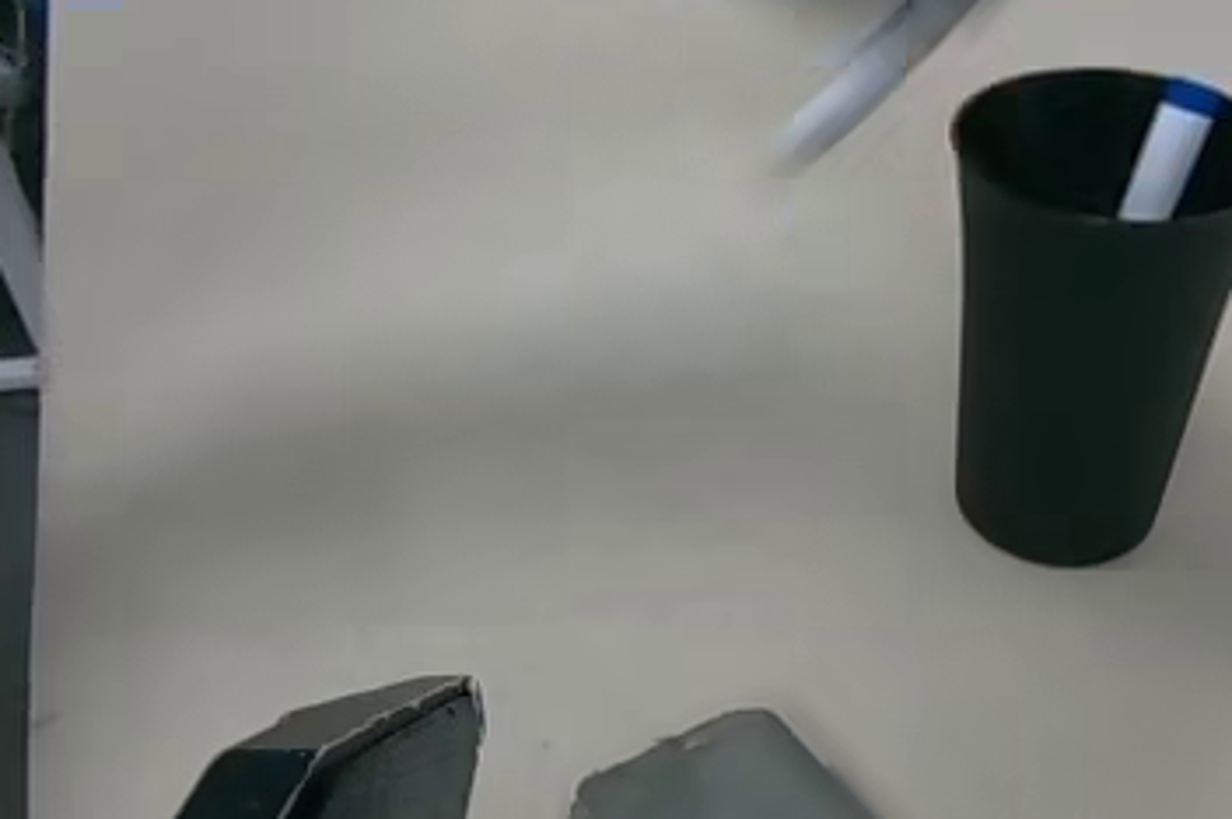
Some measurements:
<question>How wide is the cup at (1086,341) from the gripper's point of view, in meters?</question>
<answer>It measures about 0.066 meters.</answer>
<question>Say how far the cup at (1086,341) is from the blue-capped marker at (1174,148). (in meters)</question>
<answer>approx 0.051 meters</answer>
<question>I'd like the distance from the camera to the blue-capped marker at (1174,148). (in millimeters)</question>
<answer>About 330 millimeters.</answer>
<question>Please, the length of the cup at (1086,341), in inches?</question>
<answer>I make the cup at (1086,341) about 4.8 inches.</answer>
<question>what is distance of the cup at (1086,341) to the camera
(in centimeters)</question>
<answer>Depth: 33.1 centimeters.</answer>
